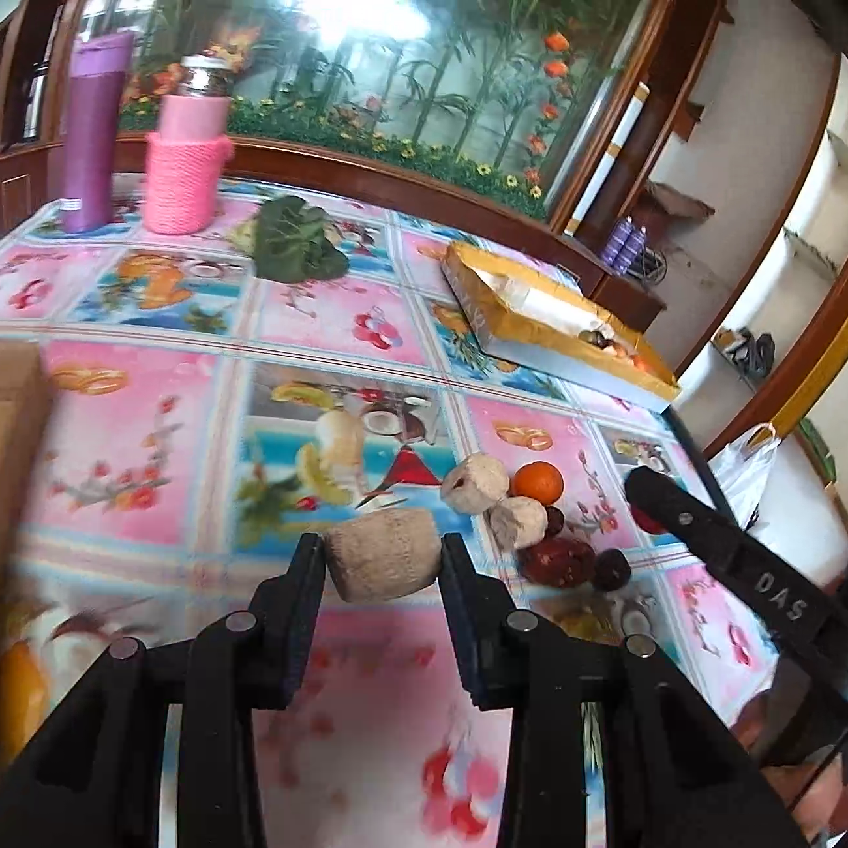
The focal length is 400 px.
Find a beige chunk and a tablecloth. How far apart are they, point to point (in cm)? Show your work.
Beige chunk: at (384, 563), depth ≈ 11.0 cm
Tablecloth: at (357, 312), depth ≈ 31.6 cm
Difference in the image plane ≈ 13.9 cm
Depth difference = 31.6 - 11.0 = 20.6 cm
Distance = sqrt(difference in the image plane^2 + depth difference^2) = sqrt(13.9^2 + 20.6^2) = 24.9 cm
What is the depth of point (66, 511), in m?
0.137
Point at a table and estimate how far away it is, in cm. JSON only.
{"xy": [318, 312], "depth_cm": 29.9}
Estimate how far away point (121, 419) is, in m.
0.178
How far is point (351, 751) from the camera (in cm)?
11.7
